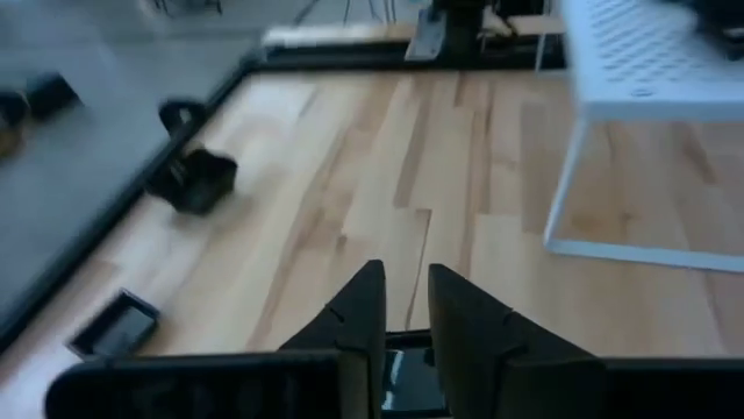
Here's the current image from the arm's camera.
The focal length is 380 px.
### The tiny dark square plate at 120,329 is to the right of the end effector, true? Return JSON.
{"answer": false}

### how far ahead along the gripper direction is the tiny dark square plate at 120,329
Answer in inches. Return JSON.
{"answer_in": 7.4}

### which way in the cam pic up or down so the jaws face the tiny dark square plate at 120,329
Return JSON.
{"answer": "down"}

